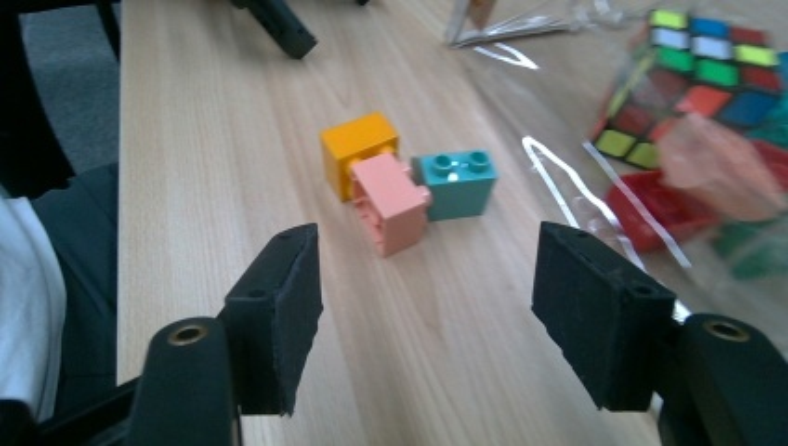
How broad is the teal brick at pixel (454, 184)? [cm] I'd put it at 3.1 cm.
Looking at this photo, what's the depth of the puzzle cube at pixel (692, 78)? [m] The puzzle cube at pixel (692, 78) sits about 0.174 m away.
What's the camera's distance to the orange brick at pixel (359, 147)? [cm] Maybe 17.8 cm.
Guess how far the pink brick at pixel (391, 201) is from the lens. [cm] Estimated at 16.2 cm.
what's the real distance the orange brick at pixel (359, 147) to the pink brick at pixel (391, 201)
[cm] approx 3.2 cm
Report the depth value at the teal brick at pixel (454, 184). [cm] It's 17.6 cm away.
